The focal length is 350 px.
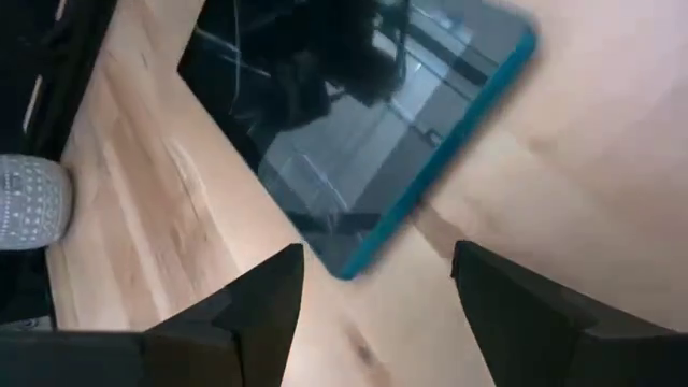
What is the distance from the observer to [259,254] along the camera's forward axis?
17.5 centimetres

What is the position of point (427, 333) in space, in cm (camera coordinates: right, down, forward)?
(2.8, 4.7, 11.9)

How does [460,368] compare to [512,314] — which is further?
[460,368]

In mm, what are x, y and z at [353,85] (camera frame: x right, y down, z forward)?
(3, -44, 137)

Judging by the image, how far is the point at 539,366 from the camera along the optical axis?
0.221 ft

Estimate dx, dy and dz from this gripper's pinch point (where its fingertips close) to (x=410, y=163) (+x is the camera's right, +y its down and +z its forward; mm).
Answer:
(12, -30, 11)

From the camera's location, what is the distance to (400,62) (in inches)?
4.94

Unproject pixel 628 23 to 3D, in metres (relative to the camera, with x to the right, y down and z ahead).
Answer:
(0.076, -0.046, 0.092)

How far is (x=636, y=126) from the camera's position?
90 mm

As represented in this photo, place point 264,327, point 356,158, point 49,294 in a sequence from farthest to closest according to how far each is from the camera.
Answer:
point 49,294 > point 356,158 > point 264,327

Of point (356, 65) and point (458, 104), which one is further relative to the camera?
point (356, 65)

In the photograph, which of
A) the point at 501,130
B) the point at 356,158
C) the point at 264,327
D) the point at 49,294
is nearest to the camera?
the point at 264,327

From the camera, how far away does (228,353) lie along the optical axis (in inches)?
2.11

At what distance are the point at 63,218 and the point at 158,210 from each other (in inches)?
7.11

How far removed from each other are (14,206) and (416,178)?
377mm

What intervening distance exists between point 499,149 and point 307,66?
0.294 feet

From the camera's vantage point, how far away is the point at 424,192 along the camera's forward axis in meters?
0.123

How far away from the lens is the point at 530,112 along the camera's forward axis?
105mm

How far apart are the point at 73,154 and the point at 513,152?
0.434 meters

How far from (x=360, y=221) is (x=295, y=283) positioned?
1.79 inches

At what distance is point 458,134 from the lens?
0.370ft

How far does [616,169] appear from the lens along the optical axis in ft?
0.300

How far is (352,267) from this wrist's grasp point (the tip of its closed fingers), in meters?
0.026

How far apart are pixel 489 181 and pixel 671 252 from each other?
4.7cm

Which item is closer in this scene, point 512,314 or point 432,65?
point 512,314

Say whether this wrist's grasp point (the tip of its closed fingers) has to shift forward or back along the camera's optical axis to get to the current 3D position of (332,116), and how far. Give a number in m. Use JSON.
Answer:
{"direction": "forward", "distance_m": 0.034}

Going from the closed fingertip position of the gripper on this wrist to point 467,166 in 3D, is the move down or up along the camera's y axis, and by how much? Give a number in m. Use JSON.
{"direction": "up", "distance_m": 0.029}
